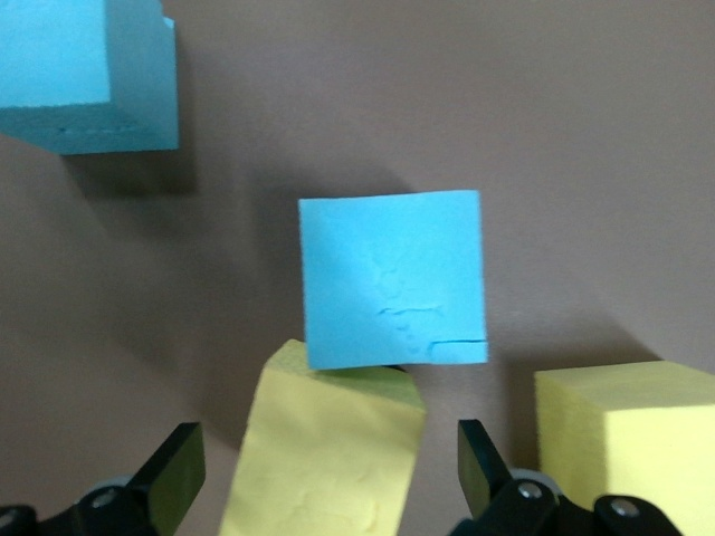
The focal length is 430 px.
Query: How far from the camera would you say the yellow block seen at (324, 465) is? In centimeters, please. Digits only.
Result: 14.6
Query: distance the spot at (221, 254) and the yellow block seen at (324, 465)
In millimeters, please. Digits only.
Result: 109
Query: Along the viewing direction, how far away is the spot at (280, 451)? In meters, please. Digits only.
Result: 0.146
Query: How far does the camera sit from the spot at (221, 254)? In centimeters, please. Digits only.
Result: 20.6
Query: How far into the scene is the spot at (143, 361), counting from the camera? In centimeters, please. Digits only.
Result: 20.6
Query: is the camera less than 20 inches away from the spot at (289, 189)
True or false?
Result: True.
